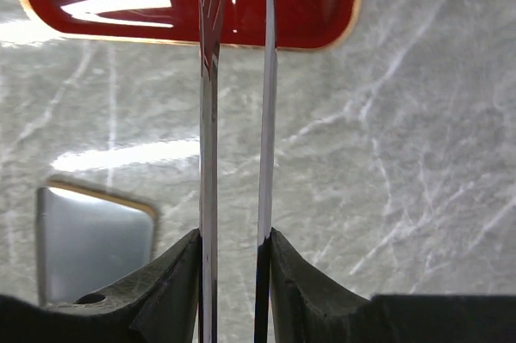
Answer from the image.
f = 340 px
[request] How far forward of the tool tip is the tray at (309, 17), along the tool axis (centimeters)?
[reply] 18.5 centimeters in the pointing direction.
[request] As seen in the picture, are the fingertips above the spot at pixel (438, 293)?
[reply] Yes.
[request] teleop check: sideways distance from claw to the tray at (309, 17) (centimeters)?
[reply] Approximately 5.1 centimeters right.
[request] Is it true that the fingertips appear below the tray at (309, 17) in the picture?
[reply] Yes.
